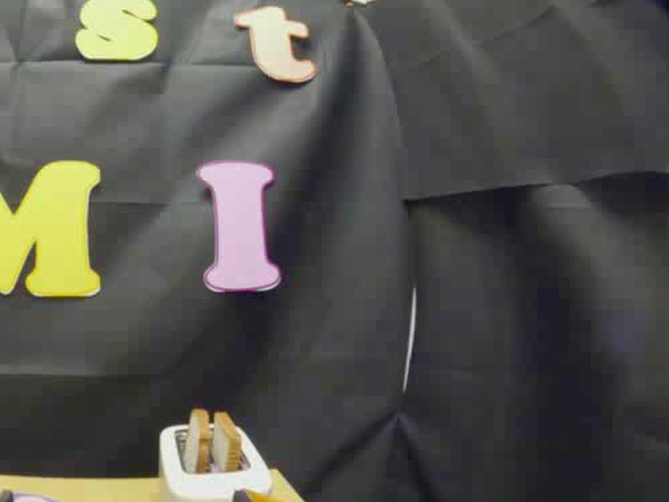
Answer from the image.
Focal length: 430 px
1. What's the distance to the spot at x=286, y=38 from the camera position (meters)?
around 1.043 meters
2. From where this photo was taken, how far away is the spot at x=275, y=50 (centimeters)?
around 101.9 centimeters
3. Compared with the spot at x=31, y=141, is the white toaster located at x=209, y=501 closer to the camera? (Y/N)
Y
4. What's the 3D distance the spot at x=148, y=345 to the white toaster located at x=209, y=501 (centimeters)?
around 46.4 centimeters
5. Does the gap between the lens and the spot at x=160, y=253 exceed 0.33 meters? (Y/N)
Y
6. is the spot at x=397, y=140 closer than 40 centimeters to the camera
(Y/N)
N
